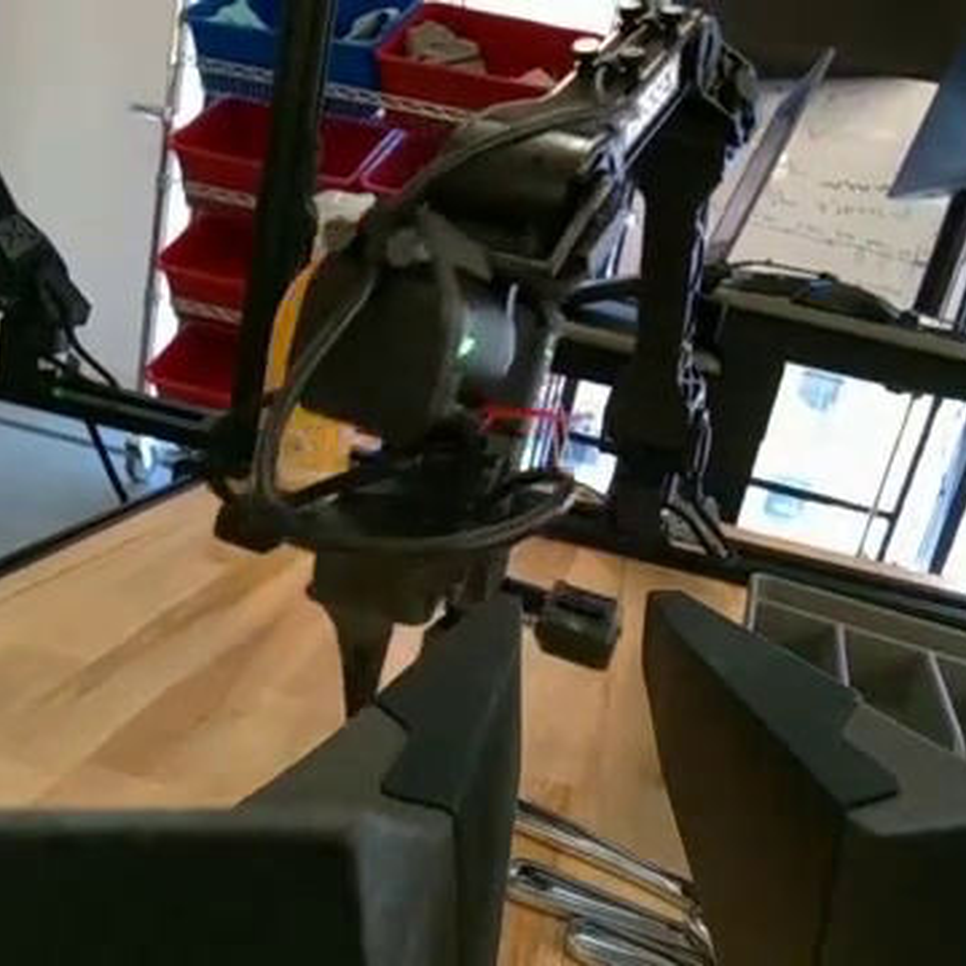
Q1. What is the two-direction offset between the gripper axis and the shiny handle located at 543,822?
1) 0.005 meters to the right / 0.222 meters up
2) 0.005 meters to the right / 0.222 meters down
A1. 2

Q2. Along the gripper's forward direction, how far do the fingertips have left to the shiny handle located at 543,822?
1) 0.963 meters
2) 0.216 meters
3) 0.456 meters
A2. 2

